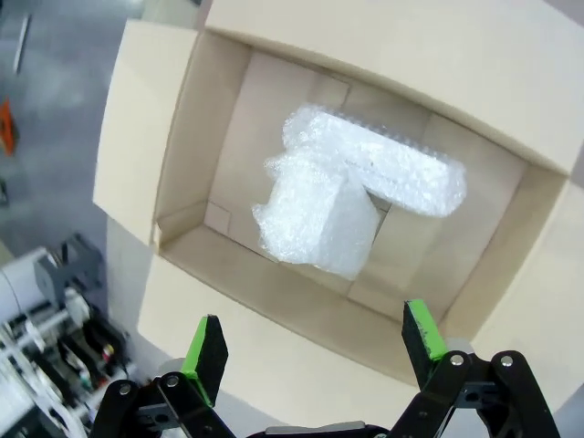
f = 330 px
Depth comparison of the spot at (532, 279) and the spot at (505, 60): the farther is the spot at (532, 279).
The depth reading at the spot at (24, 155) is 2030 mm.
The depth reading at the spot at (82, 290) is 2058 mm.
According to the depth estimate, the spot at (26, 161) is 2033 mm from the camera.
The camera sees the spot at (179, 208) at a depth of 386 mm.
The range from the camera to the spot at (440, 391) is 77 mm.
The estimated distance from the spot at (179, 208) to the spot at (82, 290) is 2233 mm.
